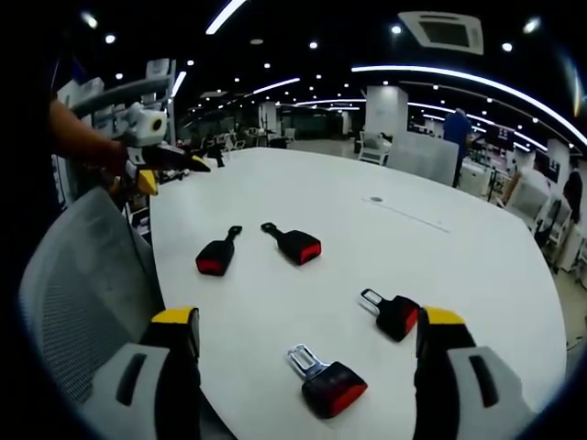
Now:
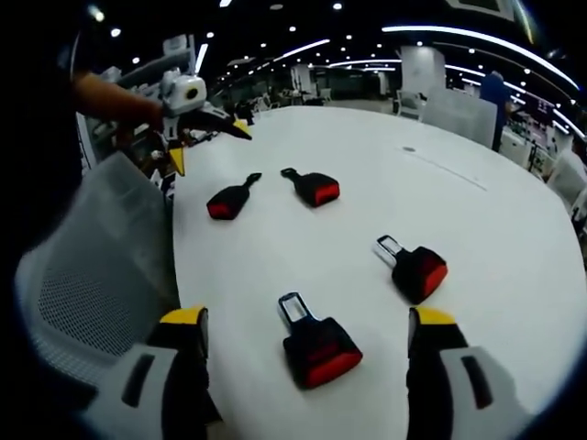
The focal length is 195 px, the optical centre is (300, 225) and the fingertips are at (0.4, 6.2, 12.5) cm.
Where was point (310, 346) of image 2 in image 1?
[327, 385]
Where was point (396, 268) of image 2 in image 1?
[379, 315]
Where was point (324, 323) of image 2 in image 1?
[332, 366]
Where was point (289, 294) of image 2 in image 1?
[296, 348]
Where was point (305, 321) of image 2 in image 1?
[316, 367]
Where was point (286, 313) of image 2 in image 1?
[297, 363]
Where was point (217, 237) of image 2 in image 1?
[211, 294]
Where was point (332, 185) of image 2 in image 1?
[314, 244]
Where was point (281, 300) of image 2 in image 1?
[290, 352]
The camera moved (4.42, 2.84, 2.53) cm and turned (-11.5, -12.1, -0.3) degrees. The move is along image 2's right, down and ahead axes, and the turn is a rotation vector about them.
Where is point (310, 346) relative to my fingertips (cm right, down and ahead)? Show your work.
In image 1: (327, 385)
Lens distortion: too large to triangulate
Depth: about 11.5 cm
Right of the camera: about 0.7 cm
Down from the camera: about 8.4 cm
Offset = (right, down, depth) - fingertips = (0.7, 8.4, 11.5) - (0.4, 6.2, 12.5) = (0.3, 2.2, -1.0) cm
Between the fingers? no
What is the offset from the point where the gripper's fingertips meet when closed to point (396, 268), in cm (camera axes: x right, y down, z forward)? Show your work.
In image 1: (379, 315)
Lens distortion: too large to triangulate
Depth: about 17.0 cm
Right of the camera: about 9.4 cm
Down from the camera: about 4.2 cm
Offset = (right, down, depth) - fingertips = (9.4, 4.2, 17.0) - (0.4, 6.2, 12.5) = (9.0, -2.0, 4.5) cm
Between the fingers? no
